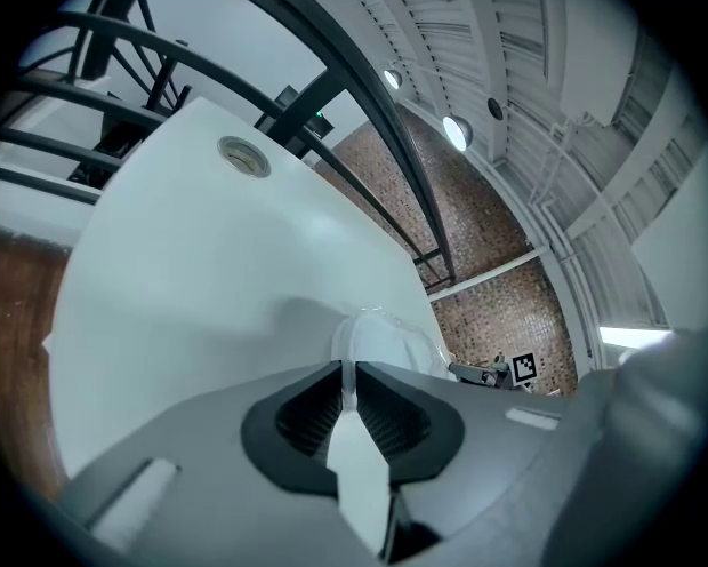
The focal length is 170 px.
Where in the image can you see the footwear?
[383,338]

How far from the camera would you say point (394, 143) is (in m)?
0.435

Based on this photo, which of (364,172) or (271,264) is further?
(364,172)

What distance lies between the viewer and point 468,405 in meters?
0.054

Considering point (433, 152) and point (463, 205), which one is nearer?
point (463, 205)

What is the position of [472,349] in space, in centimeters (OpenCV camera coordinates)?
(187.9, 105.4, 238.1)

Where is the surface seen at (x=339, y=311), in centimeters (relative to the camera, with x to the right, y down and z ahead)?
(-1.5, 3.0, 18.6)

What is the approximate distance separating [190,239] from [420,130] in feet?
17.178

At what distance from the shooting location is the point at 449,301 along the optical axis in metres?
2.690

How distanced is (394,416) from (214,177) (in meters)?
0.212

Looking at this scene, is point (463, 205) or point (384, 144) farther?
point (384, 144)

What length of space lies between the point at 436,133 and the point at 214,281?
5.051m

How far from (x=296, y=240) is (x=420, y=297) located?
494mm

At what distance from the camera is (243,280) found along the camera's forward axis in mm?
109

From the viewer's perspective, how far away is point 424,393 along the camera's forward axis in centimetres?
6.7

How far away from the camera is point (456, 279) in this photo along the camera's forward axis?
8.784ft

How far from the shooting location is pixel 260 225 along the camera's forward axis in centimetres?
13.8

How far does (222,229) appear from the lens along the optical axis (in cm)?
10.6
